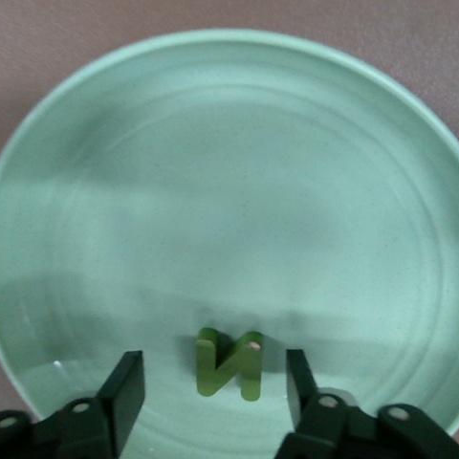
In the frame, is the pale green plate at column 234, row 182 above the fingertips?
yes

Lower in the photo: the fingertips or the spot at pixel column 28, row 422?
the spot at pixel column 28, row 422

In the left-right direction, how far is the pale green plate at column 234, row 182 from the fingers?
right by 0.4 in

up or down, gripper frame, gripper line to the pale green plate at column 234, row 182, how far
up by 3.2 in

